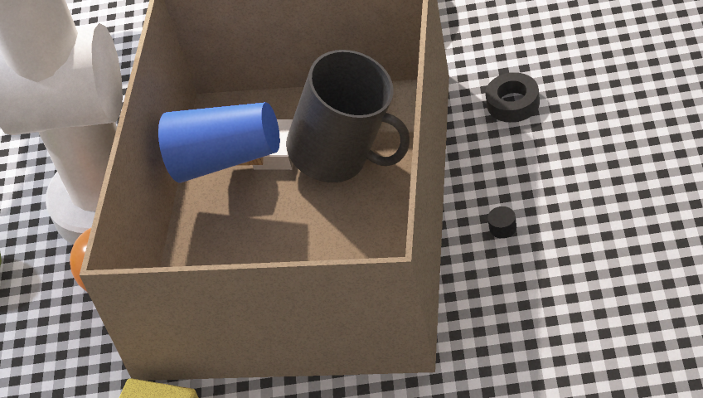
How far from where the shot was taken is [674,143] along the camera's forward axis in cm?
147.3

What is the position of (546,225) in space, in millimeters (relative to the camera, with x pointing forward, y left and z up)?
(1429, -198, -27)

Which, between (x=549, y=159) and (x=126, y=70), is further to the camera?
(x=126, y=70)

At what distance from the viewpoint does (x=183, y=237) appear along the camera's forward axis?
1.497 meters

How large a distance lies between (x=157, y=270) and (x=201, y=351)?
12.3cm

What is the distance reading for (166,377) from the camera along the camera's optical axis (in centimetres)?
137.9

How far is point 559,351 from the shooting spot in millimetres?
1328

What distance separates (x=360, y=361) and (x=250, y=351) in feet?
0.341

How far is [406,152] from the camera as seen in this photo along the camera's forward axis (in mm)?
1470

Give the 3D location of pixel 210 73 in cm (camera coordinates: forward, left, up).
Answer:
(161.4, 16.2, 14.4)

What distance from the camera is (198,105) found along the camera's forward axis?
1627 millimetres

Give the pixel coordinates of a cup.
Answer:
(216, 138)

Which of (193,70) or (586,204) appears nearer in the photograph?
(586,204)

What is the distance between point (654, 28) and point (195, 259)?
578mm

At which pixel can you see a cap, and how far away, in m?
(501,222), 1.419 m

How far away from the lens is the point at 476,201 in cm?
146.7

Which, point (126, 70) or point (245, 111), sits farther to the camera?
point (126, 70)

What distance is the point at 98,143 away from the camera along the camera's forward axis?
1.437 metres

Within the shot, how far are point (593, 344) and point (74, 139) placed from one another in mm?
551
